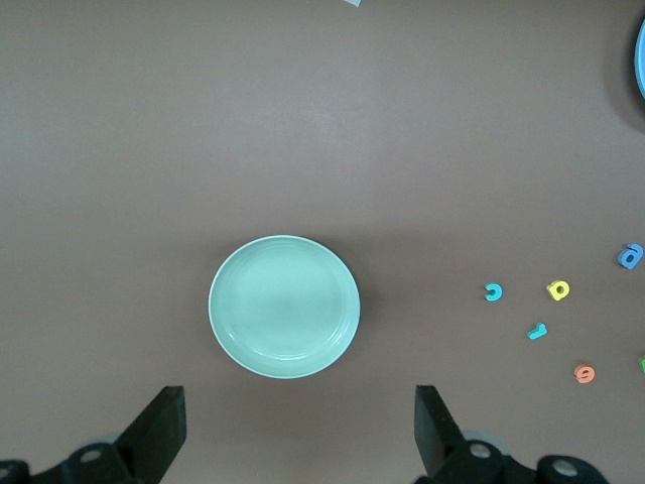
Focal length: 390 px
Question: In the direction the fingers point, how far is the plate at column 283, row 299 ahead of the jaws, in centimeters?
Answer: 36.4 cm

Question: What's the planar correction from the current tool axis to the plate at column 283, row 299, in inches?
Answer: 1.9 in left, 1.7 in down

